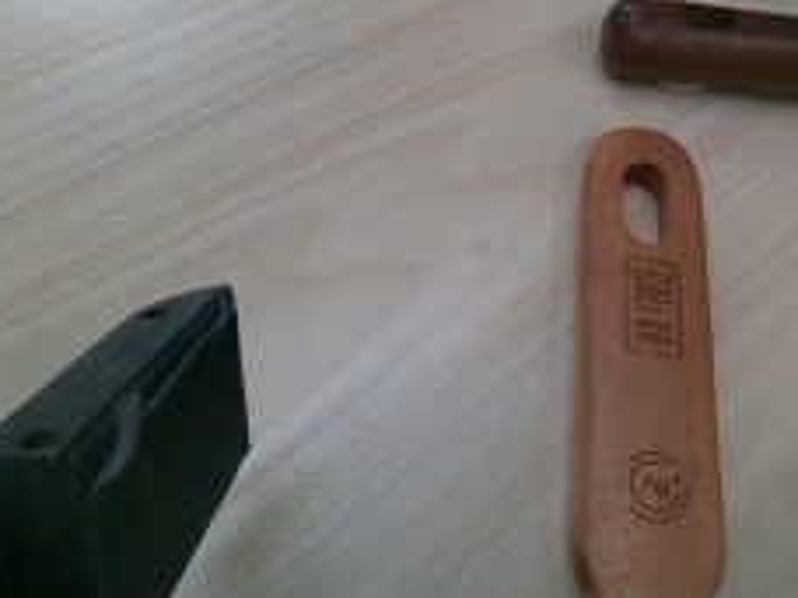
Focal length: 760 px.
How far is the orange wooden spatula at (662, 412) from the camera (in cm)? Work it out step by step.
True size ≈ 2.5 cm
Endpoints: (579, 412), (715, 412)
Size in the image = 715 - 579 = 136 px
Depth = focal length · true size / size in the image = 760 · 2.5 / 136 = 14.0 cm
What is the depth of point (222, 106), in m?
0.161
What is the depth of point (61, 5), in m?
0.167
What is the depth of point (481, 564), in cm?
12.6
